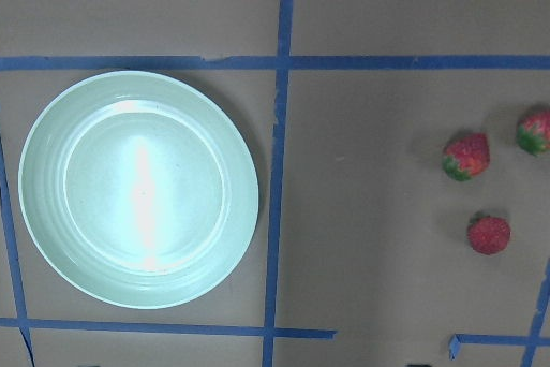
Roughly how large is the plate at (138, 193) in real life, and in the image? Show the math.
Physical size ~ 19.6 cm
Edges: (29, 135), (248, 245)
Apparent size = sqrt((248 - 29)**2 + (245 - 135)**2) = 245 px
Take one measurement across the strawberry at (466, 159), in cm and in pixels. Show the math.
Physical size ~ 3.0 cm
Edges: (459, 140), (474, 176)
Apparent size = sqrt((474 - 459)**2 + (176 - 140)**2) = 39 px
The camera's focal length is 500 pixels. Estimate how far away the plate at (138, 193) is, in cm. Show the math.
Depth = focal length * physical size / apparent size = 500 * 19.6 / 245 = 40.0 cm
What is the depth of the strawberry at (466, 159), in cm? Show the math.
Depth = focal length * physical size / apparent size = 500 * 3.0 / 39 = 38.5 cm
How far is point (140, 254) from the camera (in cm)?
44.1
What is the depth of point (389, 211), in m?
0.421
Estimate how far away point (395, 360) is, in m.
0.470
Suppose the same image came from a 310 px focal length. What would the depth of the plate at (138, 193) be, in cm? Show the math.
Depth = focal length * physical size / apparent size = 310 * 19.6 / 245 = 24.8 cm
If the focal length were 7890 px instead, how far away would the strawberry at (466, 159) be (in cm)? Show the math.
Depth = focal length * physical size / apparent size = 7890 * 3.0 / 39 = 606.9 cm
